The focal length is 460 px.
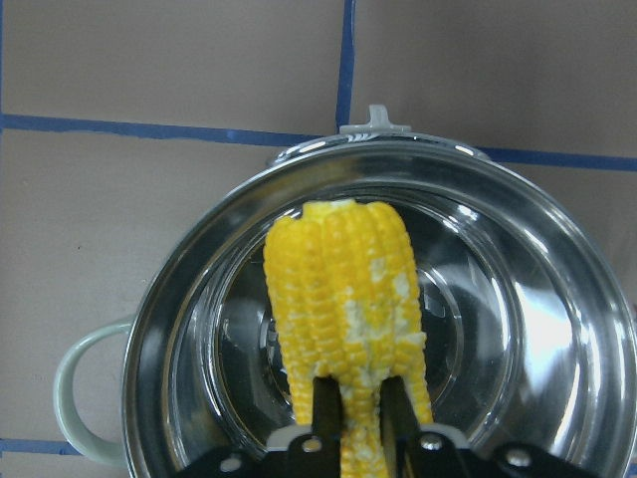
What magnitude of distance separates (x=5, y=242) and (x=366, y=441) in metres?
0.30

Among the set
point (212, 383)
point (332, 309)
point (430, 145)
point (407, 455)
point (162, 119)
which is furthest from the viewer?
point (162, 119)

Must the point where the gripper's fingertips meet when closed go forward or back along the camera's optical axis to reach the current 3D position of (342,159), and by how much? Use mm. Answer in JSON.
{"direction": "forward", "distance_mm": 34}

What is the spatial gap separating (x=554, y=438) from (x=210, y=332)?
186mm

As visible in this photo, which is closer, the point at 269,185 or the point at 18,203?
the point at 269,185

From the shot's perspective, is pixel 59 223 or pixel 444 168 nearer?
pixel 444 168

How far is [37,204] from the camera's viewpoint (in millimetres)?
318

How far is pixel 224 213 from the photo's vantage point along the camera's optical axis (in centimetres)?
19.3

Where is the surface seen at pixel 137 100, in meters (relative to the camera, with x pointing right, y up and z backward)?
(-0.126, 0.094, -0.313)

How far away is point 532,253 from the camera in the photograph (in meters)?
0.22

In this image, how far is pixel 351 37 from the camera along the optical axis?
0.31 metres

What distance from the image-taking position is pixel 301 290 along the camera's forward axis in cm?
14.1

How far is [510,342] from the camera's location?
0.853 feet

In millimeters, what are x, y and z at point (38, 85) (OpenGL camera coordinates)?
(-193, 104, -311)

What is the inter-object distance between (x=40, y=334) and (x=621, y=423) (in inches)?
14.13

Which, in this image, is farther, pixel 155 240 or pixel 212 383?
pixel 155 240

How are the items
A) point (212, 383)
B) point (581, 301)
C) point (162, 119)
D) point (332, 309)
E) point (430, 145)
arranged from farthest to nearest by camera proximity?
point (162, 119), point (212, 383), point (581, 301), point (430, 145), point (332, 309)

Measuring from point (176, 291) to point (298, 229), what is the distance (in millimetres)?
86

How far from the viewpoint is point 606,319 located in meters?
0.21

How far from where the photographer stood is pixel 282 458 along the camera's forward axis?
0.11 metres

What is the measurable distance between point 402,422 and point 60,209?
0.29m

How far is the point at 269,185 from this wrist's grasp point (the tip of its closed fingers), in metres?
0.09

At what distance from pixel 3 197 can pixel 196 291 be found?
0.20 m

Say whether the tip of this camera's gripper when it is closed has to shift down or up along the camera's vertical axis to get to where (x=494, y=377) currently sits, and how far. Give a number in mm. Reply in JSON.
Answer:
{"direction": "down", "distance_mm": 23}

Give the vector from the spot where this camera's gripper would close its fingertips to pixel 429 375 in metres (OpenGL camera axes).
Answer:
(0.057, -0.031, -0.138)

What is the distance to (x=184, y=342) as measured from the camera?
226mm

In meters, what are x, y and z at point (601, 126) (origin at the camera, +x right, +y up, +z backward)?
(0.197, 0.079, -0.325)
